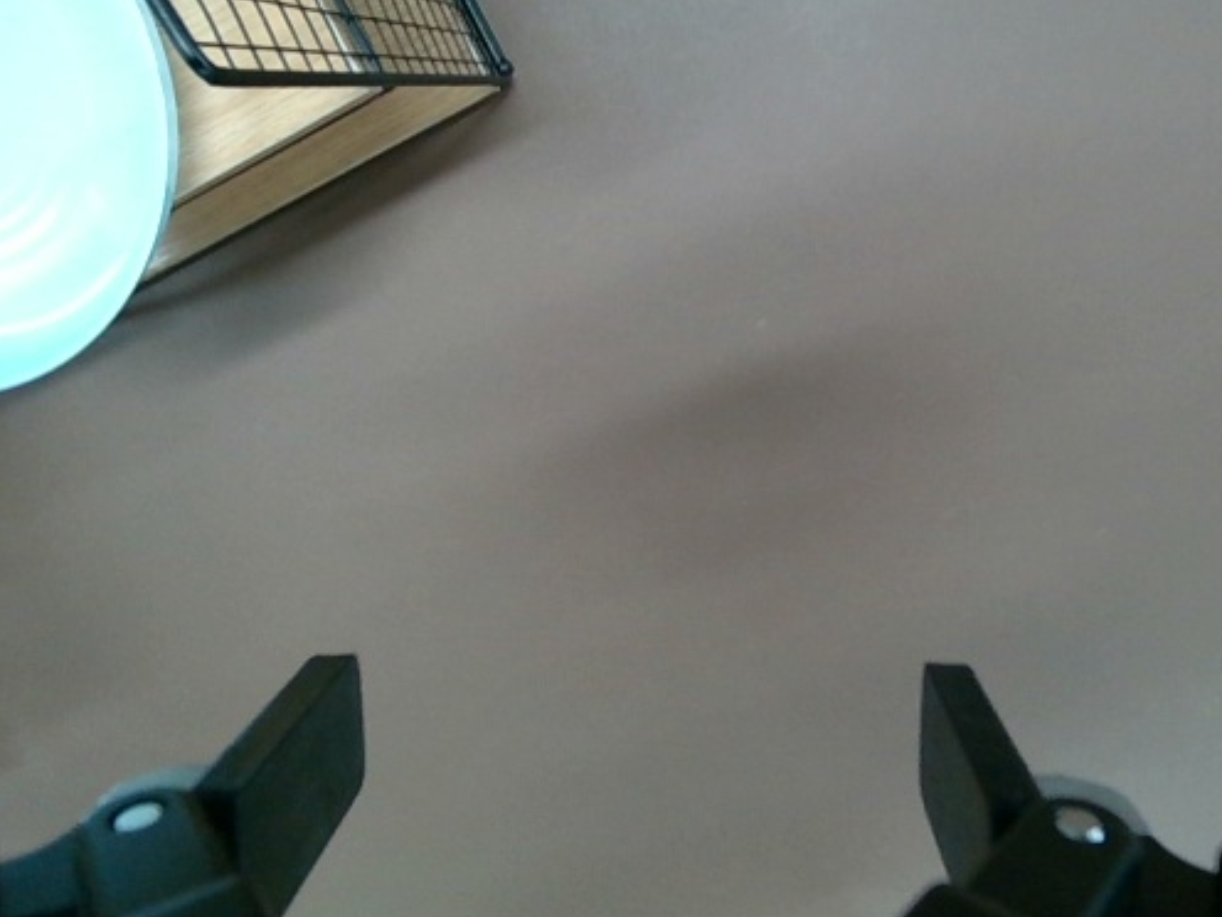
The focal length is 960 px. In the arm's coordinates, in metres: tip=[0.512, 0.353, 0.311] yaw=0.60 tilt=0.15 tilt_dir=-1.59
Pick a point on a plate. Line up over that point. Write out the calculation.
Plate: pixel (48, 99)
Where the gripper would land: (739, 307)
Gap right in the image ≈ -0.208 m
Gap up in the image ≈ 0.103 m
Image right, in the arm's axes = (cos(yaw), sin(yaw)) = (cos(0.60), sin(0.60)) = (0.825, 0.565)
Image up, in the arm's axes = (-sin(yaw), cos(yaw)) = (-0.565, 0.825)
Move = gap right × image right + gap up × image up = -0.208 × (0.825, 0.565) + 0.103 × (-0.565, 0.825) = (-0.230, -0.033) m
Target = tip + move = (0.512, 0.353) + (-0.230, -0.033) = (0.282, 0.320) m
Length of the move = √((-0.230)² + (-0.033)²) = 0.232 m
Lined up before moving (within 0.02 m)? 0.232 ≥ 0.02, so no
